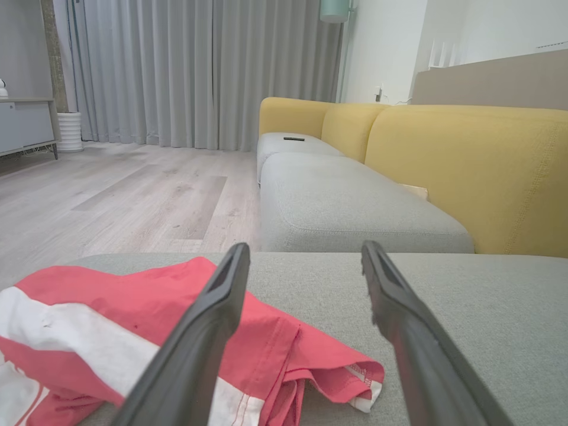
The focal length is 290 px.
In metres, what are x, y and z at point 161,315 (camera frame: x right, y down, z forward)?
(-0.091, 0.077, 0.217)

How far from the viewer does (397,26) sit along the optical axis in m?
2.033

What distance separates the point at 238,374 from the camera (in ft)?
0.695

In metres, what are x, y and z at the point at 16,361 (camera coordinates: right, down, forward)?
(-0.189, 0.105, 0.201)

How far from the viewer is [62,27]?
302.2 centimetres

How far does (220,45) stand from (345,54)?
1403 millimetres

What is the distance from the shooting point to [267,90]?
3.561 meters

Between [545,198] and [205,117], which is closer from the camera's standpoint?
[545,198]

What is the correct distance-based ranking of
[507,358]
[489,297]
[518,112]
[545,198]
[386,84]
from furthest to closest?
[386,84], [518,112], [545,198], [489,297], [507,358]

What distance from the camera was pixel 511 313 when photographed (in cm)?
35.2

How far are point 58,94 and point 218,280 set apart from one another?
357.3 cm

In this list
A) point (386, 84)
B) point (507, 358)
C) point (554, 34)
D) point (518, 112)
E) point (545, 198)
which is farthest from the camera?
point (386, 84)

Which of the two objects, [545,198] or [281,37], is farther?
[281,37]

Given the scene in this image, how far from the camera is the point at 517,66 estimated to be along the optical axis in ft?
3.427

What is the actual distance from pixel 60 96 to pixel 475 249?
3.513 meters

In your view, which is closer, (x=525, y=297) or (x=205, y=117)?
(x=525, y=297)

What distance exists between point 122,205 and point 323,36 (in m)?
3.007

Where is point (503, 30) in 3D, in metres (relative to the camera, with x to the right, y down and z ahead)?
(1.121, -0.941, 1.399)

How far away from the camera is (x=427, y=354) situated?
59 mm

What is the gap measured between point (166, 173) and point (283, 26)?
222.9 centimetres

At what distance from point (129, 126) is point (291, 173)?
10.355 feet

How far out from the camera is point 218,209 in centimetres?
171.8

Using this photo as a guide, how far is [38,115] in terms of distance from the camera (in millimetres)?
2319
